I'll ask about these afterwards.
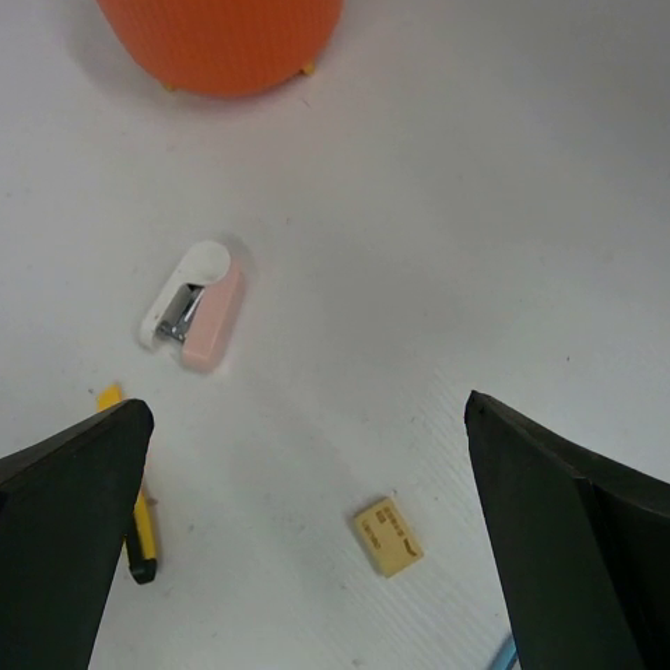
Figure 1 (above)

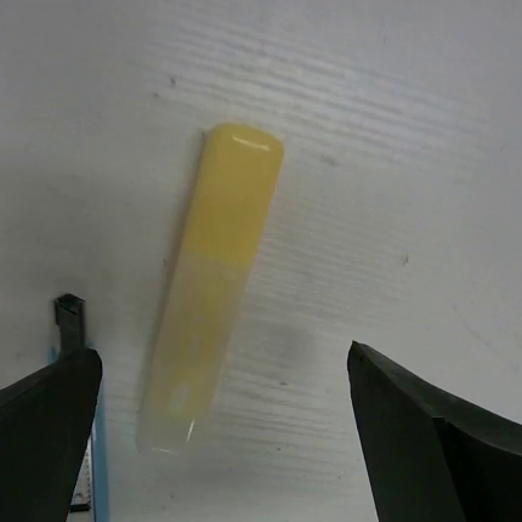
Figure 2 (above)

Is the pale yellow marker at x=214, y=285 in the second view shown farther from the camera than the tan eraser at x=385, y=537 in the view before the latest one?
no

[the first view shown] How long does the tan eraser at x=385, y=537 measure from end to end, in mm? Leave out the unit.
34

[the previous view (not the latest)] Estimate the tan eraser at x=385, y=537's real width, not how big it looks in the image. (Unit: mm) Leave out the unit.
25

